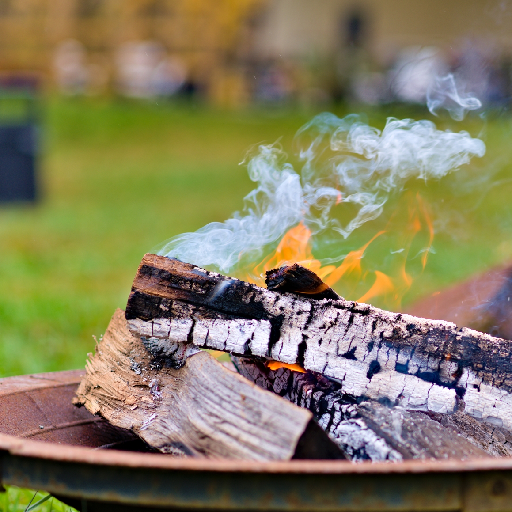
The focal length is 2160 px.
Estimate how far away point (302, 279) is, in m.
2.021
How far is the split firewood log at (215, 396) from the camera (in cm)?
198.3
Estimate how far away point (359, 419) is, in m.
1.989
